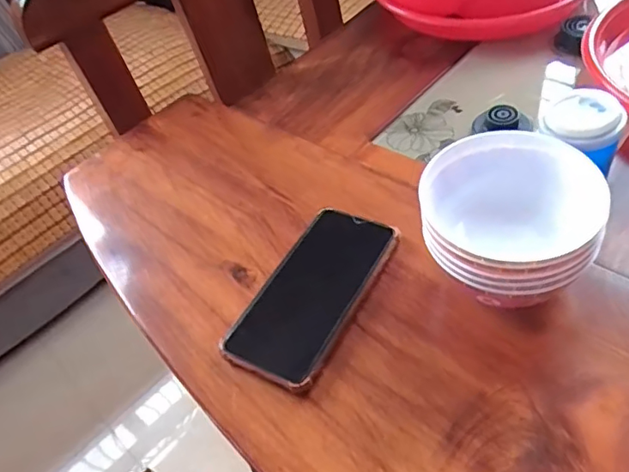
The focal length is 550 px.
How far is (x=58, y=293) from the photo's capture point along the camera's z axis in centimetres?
139.4

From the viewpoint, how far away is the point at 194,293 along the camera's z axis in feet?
1.475

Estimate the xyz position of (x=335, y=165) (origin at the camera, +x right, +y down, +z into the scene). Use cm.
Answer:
(2.0, -6.9, 53.4)

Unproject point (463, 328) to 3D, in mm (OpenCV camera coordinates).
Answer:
(105, 65, 381)

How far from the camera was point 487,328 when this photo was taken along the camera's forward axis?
1.238 feet

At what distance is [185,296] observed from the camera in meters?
0.450

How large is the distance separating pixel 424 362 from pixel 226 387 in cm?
13.7

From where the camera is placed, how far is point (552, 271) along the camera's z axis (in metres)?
0.318

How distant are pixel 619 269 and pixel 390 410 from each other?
20.0 cm

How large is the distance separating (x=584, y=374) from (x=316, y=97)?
1.305 feet

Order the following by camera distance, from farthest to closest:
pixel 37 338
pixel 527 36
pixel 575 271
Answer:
pixel 37 338
pixel 527 36
pixel 575 271

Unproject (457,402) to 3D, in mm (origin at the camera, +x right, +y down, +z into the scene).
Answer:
(90, 104, 341)

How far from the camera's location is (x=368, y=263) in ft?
1.377

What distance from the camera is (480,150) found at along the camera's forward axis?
38.1cm

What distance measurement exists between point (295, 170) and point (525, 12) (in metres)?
0.332

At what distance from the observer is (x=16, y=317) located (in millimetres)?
1400

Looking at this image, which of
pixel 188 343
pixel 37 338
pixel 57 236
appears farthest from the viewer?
pixel 37 338

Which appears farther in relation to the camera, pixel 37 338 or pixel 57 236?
pixel 37 338

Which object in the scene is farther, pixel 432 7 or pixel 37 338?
pixel 37 338

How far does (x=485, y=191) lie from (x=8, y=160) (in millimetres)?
1184

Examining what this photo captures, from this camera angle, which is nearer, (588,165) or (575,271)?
(575,271)

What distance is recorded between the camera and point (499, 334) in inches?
14.67

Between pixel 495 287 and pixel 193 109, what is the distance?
43.0 centimetres
